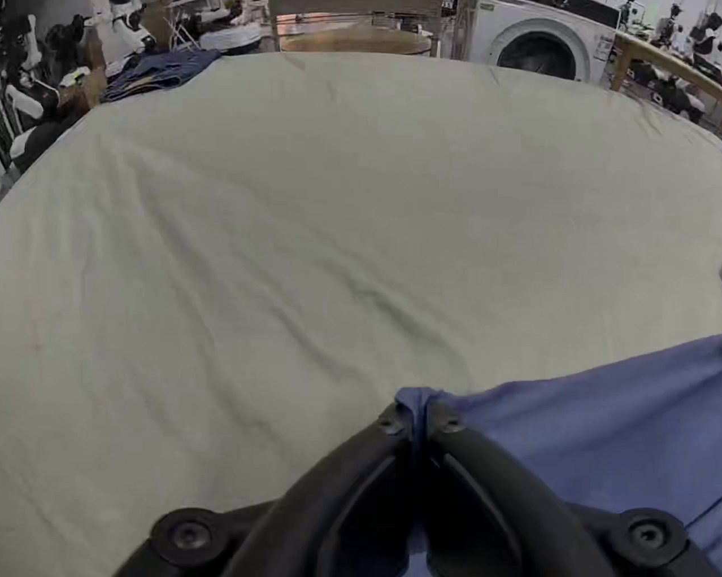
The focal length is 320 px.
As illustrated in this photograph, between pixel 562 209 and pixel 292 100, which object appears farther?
pixel 292 100

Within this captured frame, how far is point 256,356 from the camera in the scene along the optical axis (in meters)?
0.206

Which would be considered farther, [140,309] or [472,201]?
[472,201]

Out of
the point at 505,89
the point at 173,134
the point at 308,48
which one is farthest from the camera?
the point at 308,48

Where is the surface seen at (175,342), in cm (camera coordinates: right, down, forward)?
(-13.6, 4.1, 21.2)

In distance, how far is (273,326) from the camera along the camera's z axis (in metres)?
0.219

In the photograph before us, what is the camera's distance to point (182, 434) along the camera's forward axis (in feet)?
0.577

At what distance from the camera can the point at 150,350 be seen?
0.208m

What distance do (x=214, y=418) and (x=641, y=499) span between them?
266mm

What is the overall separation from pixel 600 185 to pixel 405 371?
0.352 meters

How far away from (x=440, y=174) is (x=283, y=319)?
0.729ft

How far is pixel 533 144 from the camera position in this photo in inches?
14.61

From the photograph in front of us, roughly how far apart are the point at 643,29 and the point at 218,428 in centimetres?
730.0

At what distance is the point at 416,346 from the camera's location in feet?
0.683

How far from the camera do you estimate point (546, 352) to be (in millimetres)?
198

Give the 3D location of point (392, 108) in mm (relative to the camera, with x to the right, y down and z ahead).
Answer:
(40, -266, 426)

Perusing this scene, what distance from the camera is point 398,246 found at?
0.854ft

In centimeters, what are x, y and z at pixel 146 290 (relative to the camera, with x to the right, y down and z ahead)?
(-18.2, 0.5, 23.8)

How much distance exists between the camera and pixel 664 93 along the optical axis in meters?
2.124

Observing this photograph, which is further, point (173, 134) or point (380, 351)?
point (173, 134)

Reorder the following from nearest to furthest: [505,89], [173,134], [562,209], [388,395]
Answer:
[388,395]
[562,209]
[173,134]
[505,89]

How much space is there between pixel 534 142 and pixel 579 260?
8.98 inches

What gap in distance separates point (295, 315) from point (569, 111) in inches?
24.38
